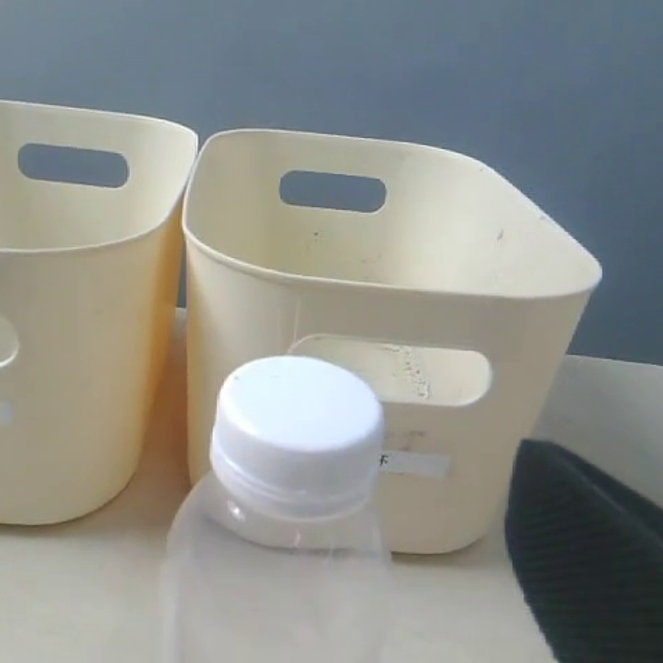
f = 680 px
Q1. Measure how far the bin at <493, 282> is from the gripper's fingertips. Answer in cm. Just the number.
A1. 29.6

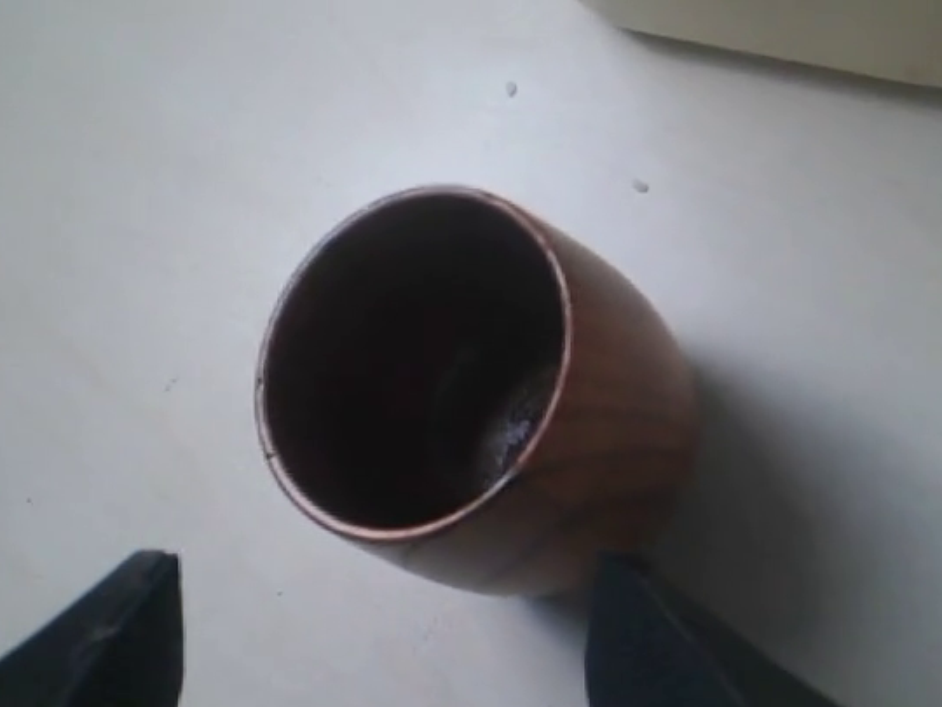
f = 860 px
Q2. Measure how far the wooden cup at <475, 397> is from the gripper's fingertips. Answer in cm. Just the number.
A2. 10.1

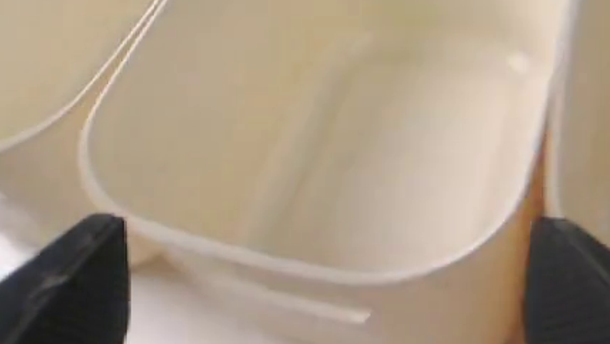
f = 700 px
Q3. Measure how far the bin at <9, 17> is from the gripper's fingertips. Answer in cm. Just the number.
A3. 41.0

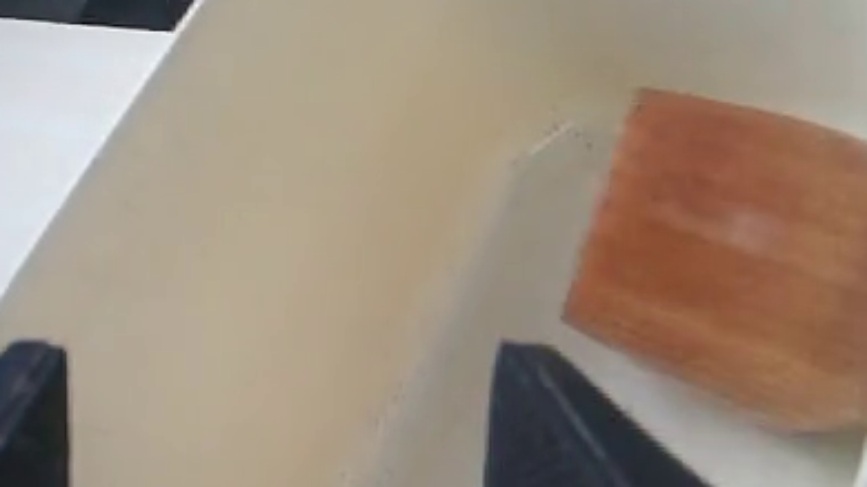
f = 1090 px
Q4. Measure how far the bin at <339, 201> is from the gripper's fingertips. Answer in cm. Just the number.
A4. 21.8

